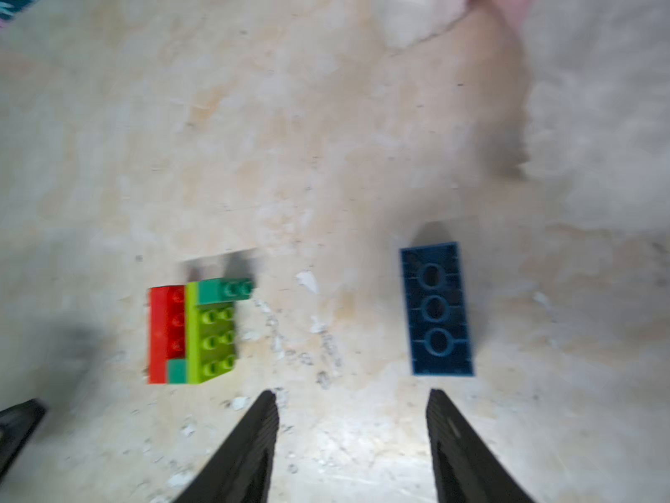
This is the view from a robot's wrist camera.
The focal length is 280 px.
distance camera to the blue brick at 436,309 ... 6 inches.
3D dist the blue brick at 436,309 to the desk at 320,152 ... 5 inches.
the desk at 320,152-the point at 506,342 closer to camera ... The point at 506,342.
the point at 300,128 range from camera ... 9 inches.
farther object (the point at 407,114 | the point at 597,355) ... The point at 407,114.
